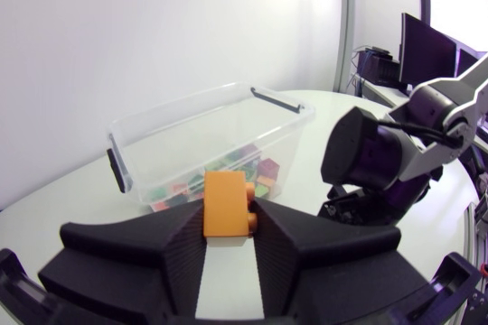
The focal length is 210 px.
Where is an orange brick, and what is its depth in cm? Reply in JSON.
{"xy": [227, 207], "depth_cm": 8.9}
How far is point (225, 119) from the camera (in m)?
0.415
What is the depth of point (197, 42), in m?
0.576
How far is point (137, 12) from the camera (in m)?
0.411
